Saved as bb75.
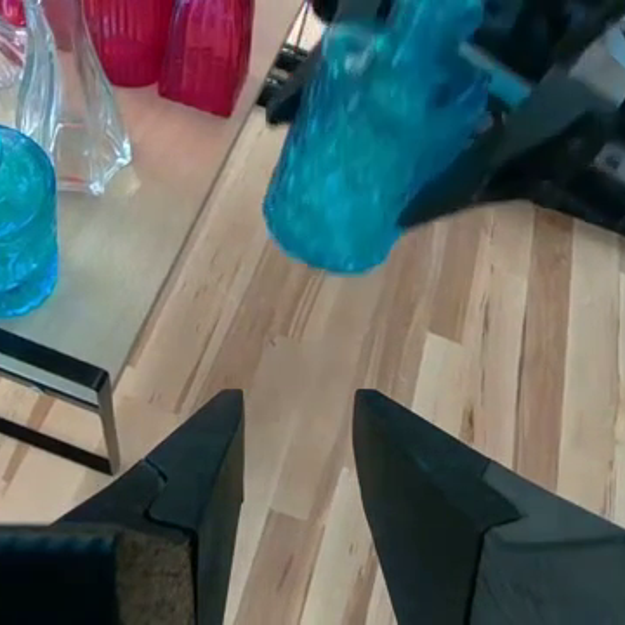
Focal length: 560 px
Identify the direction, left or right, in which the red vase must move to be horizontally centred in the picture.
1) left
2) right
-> 2)
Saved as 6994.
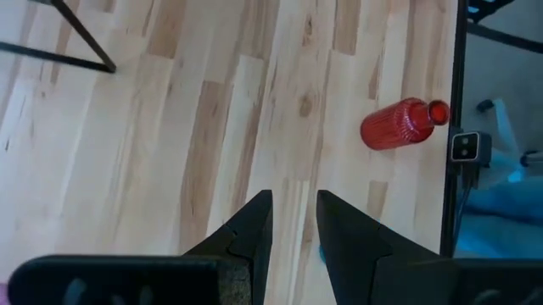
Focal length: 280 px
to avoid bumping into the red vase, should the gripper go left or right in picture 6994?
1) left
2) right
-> 1)
